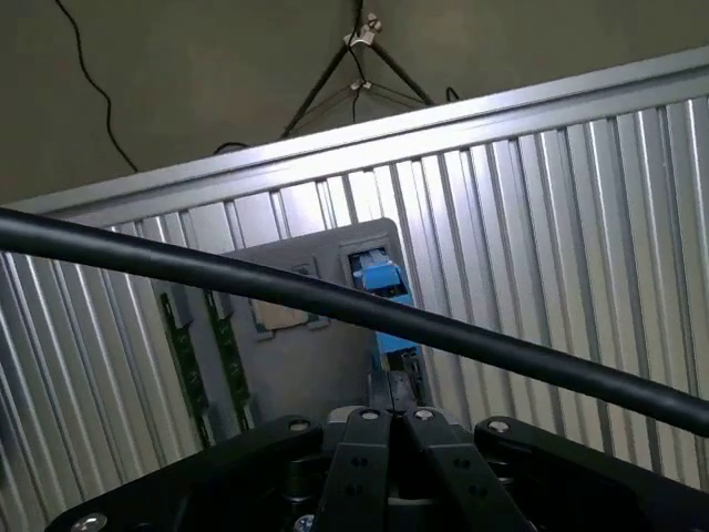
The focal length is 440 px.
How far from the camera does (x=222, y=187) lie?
362mm

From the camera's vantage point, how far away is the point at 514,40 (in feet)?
3.794

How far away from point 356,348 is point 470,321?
0.101 metres

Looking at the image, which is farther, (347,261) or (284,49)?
(284,49)

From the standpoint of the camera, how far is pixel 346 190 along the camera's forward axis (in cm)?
36.2

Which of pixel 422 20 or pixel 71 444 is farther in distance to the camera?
pixel 422 20

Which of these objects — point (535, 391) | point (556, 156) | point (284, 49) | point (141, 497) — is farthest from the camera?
point (284, 49)

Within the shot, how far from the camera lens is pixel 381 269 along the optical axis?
20.3 centimetres

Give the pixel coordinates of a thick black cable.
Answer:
(222,272)

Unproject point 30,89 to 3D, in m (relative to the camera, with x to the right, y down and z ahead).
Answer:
(-0.882, -0.495, 1.175)

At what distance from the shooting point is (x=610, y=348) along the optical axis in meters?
0.375

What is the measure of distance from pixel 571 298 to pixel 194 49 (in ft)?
3.843

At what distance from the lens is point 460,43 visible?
1.159 meters

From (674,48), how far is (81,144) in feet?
5.324

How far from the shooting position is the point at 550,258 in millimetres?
365

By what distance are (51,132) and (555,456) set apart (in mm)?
1458

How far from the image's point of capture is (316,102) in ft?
3.545

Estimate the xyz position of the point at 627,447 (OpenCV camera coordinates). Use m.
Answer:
(0.246, 0.159, 0.387)

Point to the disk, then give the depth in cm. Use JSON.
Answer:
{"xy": [381, 278], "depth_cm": 20.0}
